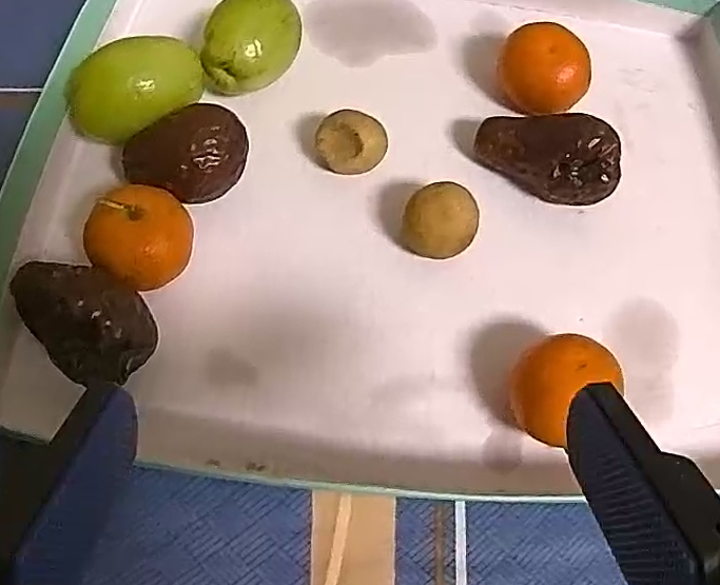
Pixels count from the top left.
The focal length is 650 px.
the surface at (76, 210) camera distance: 22.3 cm
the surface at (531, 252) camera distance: 23.0 cm
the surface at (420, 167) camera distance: 24.2 cm
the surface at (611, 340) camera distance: 21.9 cm
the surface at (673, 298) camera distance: 22.7 cm
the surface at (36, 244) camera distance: 21.3 cm
